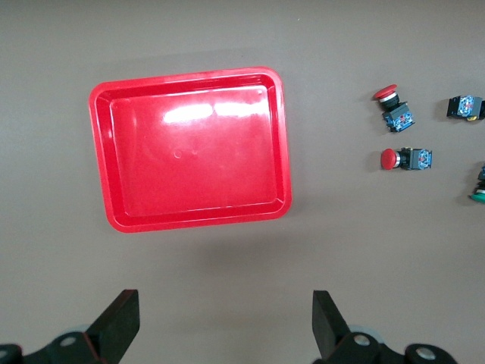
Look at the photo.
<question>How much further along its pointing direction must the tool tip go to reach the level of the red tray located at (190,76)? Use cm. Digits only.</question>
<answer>34.6</answer>
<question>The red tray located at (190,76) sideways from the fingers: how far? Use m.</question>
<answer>0.081 to the left</answer>
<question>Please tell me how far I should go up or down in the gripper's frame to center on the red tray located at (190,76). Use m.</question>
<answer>0.215 up</answer>
